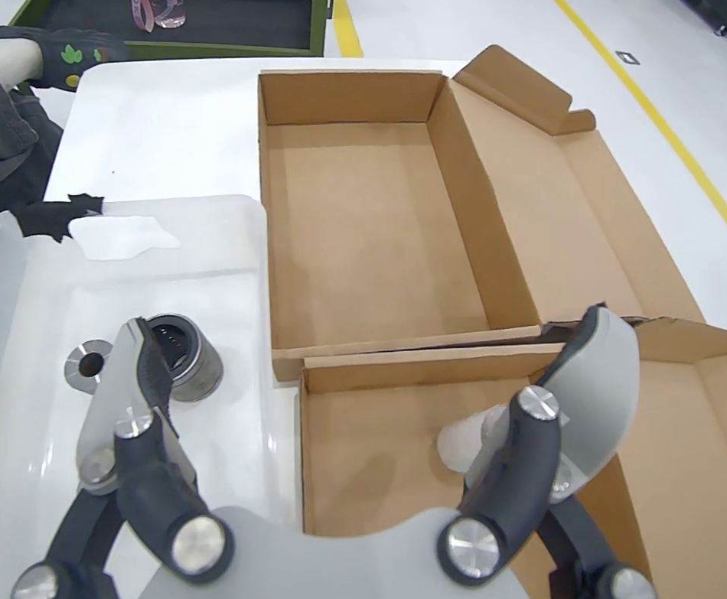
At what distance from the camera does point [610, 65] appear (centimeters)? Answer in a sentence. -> The depth of point [610, 65] is 183.7 cm.
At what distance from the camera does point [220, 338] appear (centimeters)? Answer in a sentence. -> The depth of point [220, 338] is 32.4 cm.
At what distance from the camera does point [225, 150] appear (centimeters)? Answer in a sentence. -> The depth of point [225, 150] is 41.9 cm.
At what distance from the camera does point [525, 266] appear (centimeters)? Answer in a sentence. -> The depth of point [525, 266] is 31.3 cm.
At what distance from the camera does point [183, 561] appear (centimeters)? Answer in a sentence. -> The depth of point [183, 561] is 5.3 cm.
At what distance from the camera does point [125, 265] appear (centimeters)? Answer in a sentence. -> The depth of point [125, 265] is 31.6 cm.
